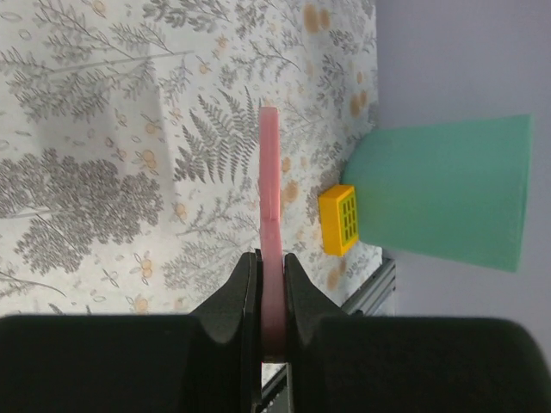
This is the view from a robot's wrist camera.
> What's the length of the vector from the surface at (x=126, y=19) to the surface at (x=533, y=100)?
~68 centimeters.
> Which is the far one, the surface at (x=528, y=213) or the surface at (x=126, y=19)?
The surface at (x=528, y=213).
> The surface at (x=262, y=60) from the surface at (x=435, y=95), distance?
~45 centimeters.
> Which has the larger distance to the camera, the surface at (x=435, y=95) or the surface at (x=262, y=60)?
The surface at (x=435, y=95).
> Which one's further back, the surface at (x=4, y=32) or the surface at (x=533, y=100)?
The surface at (x=533, y=100).
